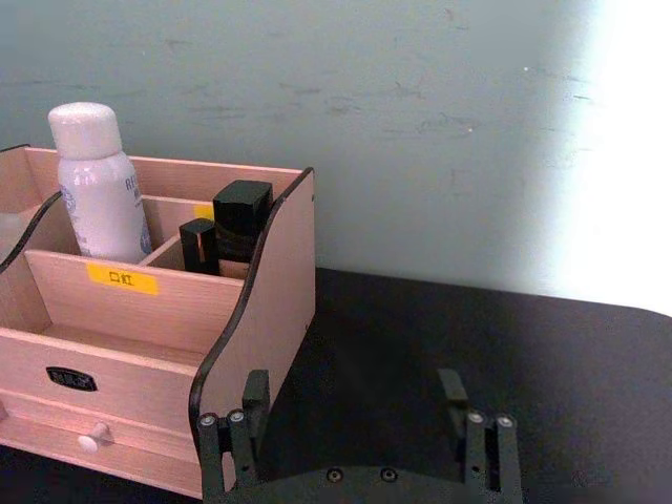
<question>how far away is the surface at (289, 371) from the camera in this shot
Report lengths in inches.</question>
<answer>12.6 inches</answer>
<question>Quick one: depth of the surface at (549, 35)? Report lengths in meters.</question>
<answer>0.322 meters</answer>
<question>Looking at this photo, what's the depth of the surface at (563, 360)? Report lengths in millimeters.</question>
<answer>329 millimeters</answer>
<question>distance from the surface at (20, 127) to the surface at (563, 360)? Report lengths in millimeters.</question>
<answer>609 millimeters</answer>
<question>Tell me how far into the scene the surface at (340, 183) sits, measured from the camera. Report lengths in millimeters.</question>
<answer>418 millimeters</answer>
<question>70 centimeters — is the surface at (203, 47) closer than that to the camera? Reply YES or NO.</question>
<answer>YES</answer>
